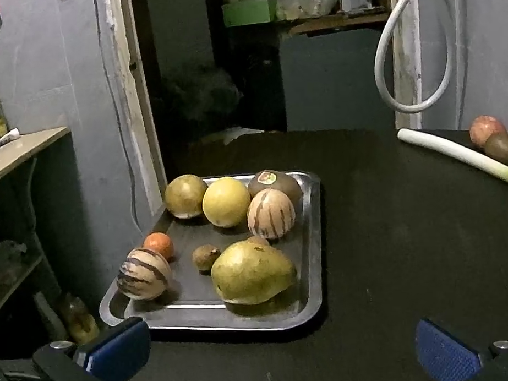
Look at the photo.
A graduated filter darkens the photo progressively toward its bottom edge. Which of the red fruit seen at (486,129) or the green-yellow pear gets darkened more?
the green-yellow pear
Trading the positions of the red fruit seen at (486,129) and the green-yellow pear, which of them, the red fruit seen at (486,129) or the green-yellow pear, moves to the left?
the red fruit
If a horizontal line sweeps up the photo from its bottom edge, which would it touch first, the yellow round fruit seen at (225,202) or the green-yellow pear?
the green-yellow pear
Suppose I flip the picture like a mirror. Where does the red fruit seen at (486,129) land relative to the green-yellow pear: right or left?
left
